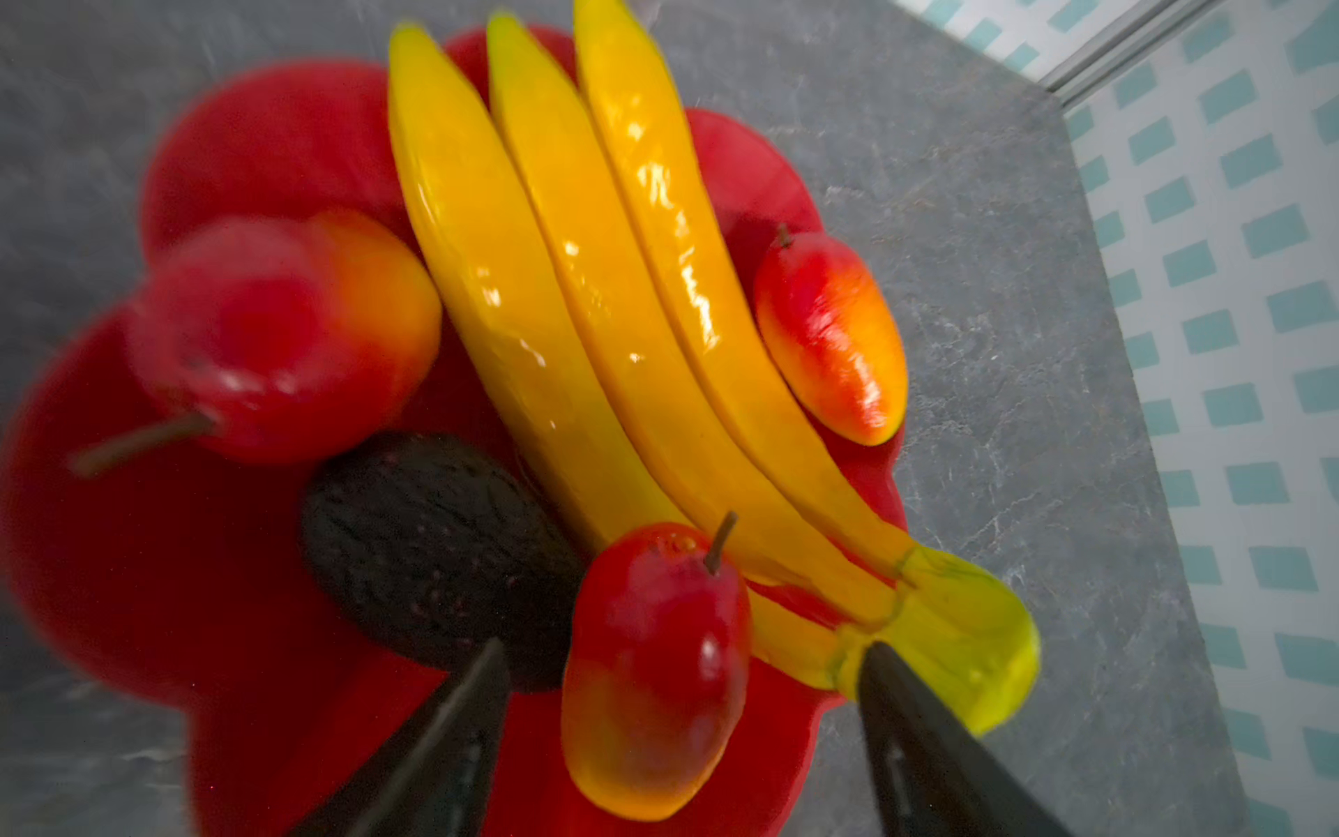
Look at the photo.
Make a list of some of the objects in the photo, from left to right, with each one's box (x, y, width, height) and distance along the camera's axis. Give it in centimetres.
- red plate: [0, 61, 905, 776], 10.2 cm
- dark avocado: [302, 433, 283, 258], 10.9 cm
- yellow banana bunch: [390, 0, 648, 732], 14.9 cm
- red yellow mango: [754, 230, 154, 216], 17.2 cm

